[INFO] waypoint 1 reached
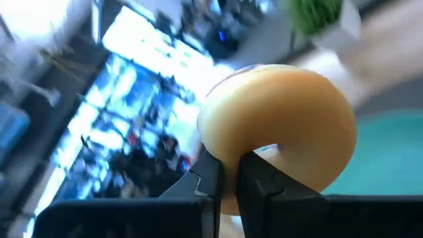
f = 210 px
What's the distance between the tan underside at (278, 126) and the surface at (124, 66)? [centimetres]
The Euclidean distance from the tan underside at (278, 126) to the surface at (124, 66) measures 399 cm.

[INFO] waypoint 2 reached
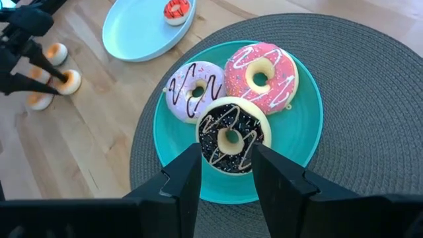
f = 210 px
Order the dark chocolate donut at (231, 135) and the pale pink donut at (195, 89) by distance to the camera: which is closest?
The dark chocolate donut at (231, 135) and the pale pink donut at (195, 89) differ in depth, and the closer of them is the dark chocolate donut.

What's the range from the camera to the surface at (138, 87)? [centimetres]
From where the picture was taken, the surface at (138, 87) is about 35 cm away.

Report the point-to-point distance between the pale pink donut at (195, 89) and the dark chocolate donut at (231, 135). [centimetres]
The dark chocolate donut at (231, 135) lies at a distance from the pale pink donut at (195, 89) of about 9 cm.

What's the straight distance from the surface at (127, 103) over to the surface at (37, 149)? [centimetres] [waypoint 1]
Measured point to point, the surface at (127, 103) and the surface at (37, 149) are 156 cm apart.

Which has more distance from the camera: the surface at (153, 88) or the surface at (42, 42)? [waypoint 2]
Checking the surface at (42, 42) against the surface at (153, 88), the farther from the camera turns out to be the surface at (42, 42).

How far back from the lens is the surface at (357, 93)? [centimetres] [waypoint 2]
Seen from the camera, the surface at (357, 93) lies at a depth of 24 cm.

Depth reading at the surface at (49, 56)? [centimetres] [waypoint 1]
The surface at (49, 56) lies at roughly 341 cm from the camera.

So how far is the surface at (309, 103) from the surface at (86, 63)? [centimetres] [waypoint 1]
Measured in 3D, the distance from the surface at (309, 103) to the surface at (86, 63) is 416 cm.

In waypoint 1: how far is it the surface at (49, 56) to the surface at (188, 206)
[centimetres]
The direct distance between the surface at (49, 56) and the surface at (188, 206) works out to 437 cm.

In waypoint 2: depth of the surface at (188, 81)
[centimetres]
Looking through the camera, the surface at (188, 81) is about 27 cm away.

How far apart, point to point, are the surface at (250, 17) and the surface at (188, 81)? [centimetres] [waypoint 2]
Measured in 3D, the distance from the surface at (250, 17) to the surface at (188, 81) is 14 cm.

